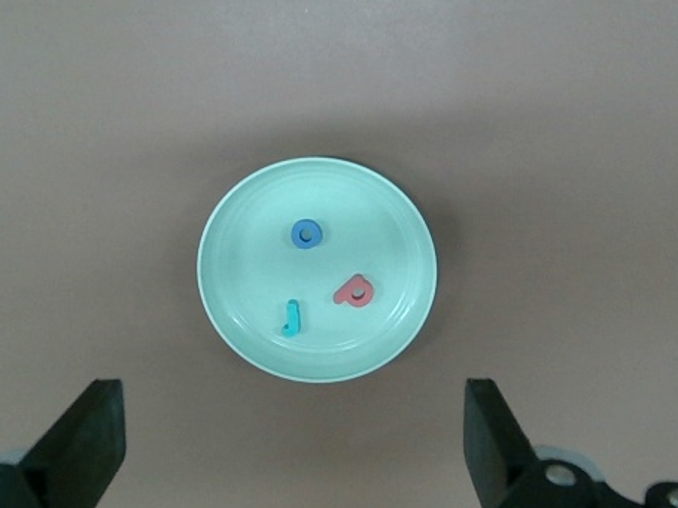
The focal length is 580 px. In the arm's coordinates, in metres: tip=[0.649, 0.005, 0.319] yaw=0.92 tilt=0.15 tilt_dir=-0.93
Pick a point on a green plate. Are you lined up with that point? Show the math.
Green plate: pixel (376, 237)
Where the gripper would land: (334, 164)
Offset right in the picture: about 0.033 m
Offset up in the picture: about -0.067 m
Picture right, in the arm's axes = (cos(yaw), sin(yaw)) = (cos(0.92), sin(0.92)) = (0.606, 0.796)
Picture up, in the arm's axes = (-sin(yaw), cos(yaw)) = (-0.796, 0.606)
Move = offset right * picture right + offset up * picture up = 0.033 * (0.606, 0.796) + (-0.067) * (-0.796, 0.606) = (0.073, -0.014) m
Target = tip + move = (0.649, 0.005) + (0.073, -0.014) = (0.722, -0.009) m
Length of the move = sqrt(0.073^2 + (-0.014)^2) = 0.074 m
Lined up (within 0.02 m)? 0.074 >= 0.02, so no
